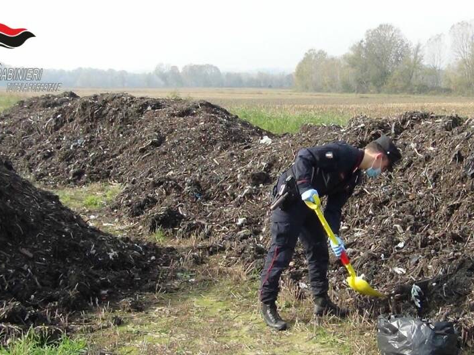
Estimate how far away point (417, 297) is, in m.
4.41
